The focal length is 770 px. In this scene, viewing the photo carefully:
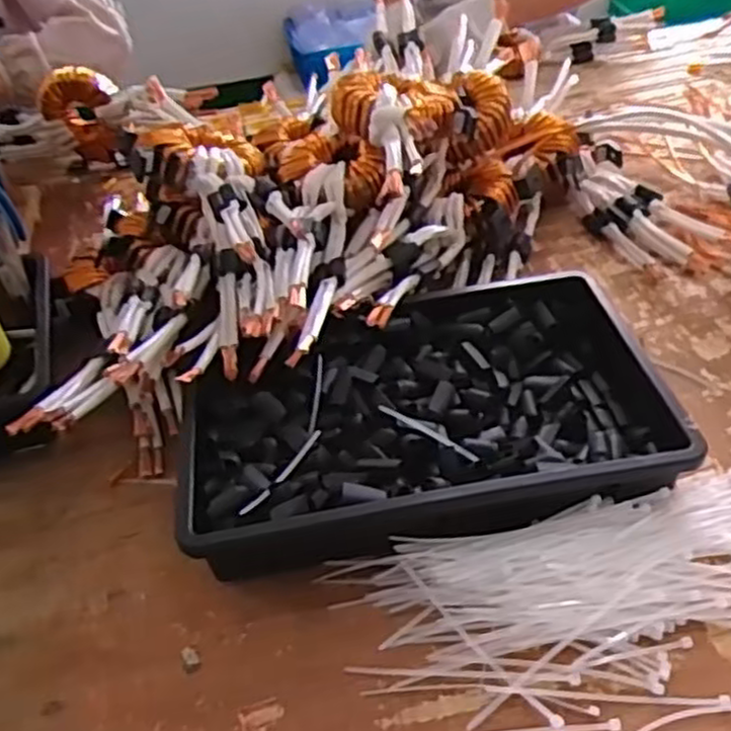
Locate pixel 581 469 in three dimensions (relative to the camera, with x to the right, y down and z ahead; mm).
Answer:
(151, 73, 528)

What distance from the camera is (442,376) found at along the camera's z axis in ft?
2.11

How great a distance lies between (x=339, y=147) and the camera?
796 mm

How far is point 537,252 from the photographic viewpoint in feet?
2.77

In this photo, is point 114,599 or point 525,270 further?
point 525,270

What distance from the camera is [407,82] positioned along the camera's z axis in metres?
0.77

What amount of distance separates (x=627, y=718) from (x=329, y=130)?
0.61m

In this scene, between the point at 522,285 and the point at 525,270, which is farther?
the point at 525,270

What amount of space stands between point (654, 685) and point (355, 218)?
0.49m

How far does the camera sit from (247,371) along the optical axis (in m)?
0.63

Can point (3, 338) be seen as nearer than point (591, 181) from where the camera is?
Yes

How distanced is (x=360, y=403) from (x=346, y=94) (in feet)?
1.04

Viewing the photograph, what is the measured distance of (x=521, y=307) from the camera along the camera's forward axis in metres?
0.69

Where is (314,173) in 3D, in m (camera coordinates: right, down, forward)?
(-0.049, -0.186, 0.751)

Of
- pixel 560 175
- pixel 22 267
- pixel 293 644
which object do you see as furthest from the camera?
pixel 560 175

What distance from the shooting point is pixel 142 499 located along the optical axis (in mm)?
617

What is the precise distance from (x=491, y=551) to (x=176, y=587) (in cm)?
22.5

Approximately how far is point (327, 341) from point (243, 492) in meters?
0.16

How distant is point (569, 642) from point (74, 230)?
30.36 inches

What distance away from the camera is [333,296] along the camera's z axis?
65.6cm

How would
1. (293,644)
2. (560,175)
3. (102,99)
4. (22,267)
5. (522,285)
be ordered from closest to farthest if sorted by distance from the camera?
(293,644)
(522,285)
(22,267)
(560,175)
(102,99)

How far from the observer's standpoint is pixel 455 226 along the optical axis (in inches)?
30.54

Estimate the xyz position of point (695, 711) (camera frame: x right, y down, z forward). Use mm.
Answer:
(199, 209, 450)
